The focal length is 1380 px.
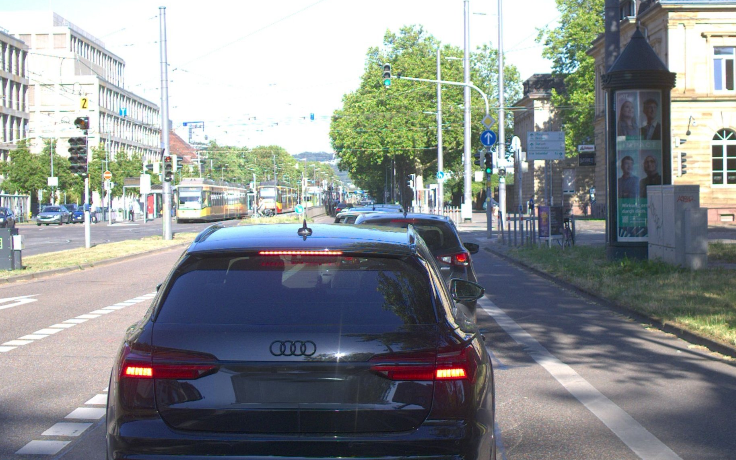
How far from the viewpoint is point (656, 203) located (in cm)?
3088

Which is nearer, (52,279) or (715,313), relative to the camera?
(715,313)

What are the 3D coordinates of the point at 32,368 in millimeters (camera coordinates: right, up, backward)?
(-3100, -1274, -12744)

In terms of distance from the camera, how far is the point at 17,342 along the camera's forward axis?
1494cm

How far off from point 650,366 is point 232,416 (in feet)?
27.5

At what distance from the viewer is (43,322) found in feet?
57.3

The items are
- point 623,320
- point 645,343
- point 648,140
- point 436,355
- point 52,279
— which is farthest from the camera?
point 648,140

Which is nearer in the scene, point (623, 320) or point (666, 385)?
point (666, 385)

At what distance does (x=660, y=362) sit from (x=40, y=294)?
11.9 metres

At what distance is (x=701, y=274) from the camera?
24.9 metres

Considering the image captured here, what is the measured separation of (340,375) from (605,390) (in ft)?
20.9

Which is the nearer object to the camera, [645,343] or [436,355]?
[436,355]

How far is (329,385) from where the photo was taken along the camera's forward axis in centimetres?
593

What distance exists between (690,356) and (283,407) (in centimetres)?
934

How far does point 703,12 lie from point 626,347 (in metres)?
51.8

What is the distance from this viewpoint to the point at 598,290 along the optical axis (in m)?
23.6

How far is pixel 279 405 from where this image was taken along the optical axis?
5893mm

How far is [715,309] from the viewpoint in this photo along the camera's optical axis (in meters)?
18.2

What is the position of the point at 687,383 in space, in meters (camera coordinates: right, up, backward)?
(2.83, -1.35, -12.20)

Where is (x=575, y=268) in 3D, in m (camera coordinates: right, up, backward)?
(4.35, -0.81, -28.94)

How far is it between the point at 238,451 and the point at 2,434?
3834mm

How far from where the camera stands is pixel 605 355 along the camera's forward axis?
14.6 meters

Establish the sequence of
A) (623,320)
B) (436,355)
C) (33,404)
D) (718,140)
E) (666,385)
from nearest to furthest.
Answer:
(436,355), (33,404), (666,385), (623,320), (718,140)
